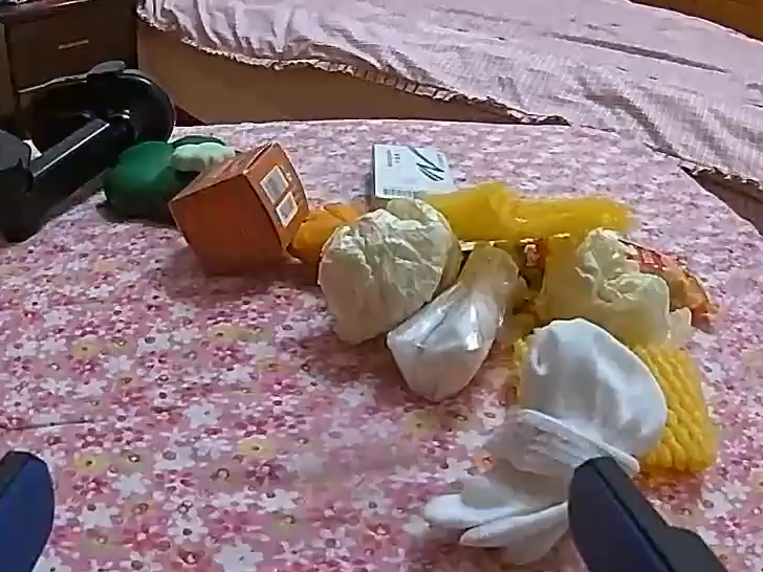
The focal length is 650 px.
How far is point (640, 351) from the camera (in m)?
0.234
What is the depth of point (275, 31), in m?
1.376
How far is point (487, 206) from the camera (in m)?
0.259
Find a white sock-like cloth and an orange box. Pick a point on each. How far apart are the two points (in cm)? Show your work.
White sock-like cloth: pixel (593, 399), depth ~ 18.3 cm
Orange box: pixel (238, 215), depth ~ 30.1 cm
Gap in the image plane ~ 13.9 cm
Depth gap = 30.1 - 18.3 = 11.8 cm
Straight-line distance = sqrt(gap in the image plane**2 + depth gap**2) = sqrt(13.9**2 + 11.8**2) = 18.2 cm
